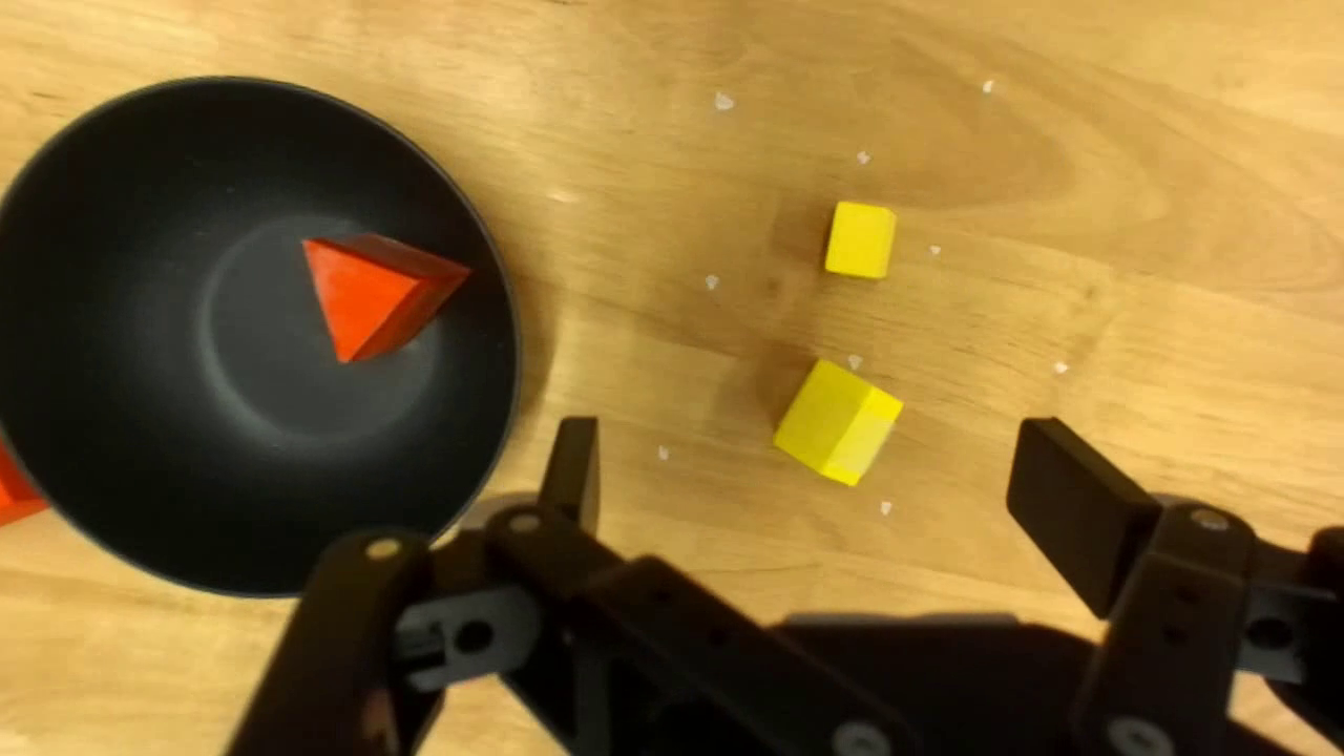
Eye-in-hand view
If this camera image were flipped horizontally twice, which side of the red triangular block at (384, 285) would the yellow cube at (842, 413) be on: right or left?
Right
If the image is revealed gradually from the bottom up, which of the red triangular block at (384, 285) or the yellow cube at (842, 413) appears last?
The red triangular block
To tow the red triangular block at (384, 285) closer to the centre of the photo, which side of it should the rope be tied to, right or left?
Right
